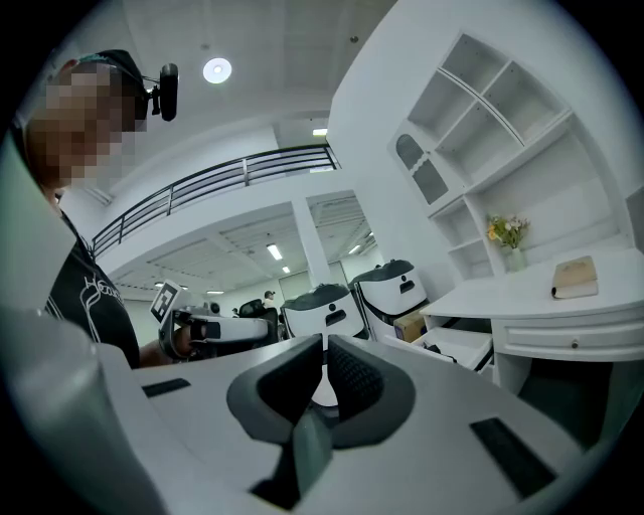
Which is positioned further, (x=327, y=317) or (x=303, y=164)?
(x=303, y=164)

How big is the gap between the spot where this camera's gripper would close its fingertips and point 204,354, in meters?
0.173

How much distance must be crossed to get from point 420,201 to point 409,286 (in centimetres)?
70.0

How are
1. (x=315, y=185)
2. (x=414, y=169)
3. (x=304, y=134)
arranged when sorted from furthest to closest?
(x=304, y=134)
(x=315, y=185)
(x=414, y=169)

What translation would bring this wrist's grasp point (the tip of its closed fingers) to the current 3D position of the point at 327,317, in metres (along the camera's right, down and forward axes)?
(0.026, 0.353, 0.908)

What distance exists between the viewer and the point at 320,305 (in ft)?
3.357

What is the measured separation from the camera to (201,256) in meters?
3.041

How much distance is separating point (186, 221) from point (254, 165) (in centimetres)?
155.8

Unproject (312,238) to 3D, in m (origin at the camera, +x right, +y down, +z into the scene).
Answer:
(-0.170, -0.279, 2.069)

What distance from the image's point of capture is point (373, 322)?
4.107 ft

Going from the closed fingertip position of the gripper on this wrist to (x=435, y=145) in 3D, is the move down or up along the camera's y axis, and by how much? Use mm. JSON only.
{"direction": "up", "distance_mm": 786}

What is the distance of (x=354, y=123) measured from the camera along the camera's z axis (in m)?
1.704

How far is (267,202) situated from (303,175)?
2.454 feet

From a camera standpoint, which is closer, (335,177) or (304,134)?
(335,177)

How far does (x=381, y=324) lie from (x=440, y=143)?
4.491ft

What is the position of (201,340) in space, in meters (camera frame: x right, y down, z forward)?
(-0.152, 0.100, 0.143)

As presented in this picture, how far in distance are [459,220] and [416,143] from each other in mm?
640

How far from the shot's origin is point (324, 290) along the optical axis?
109.1cm

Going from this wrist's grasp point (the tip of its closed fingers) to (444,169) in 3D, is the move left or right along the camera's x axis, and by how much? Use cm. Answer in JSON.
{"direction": "right", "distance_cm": 71.5}

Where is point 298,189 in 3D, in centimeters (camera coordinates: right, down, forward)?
(-40.6, -106.8, 218.5)

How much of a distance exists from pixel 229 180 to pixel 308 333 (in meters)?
2.849

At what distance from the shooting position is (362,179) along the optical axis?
2.031 metres

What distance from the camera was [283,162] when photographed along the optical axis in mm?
2549

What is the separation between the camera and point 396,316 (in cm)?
111.6

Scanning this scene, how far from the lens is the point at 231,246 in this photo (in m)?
3.117

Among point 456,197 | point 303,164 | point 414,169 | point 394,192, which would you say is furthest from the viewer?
point 303,164

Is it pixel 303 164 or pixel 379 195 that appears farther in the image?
pixel 303 164
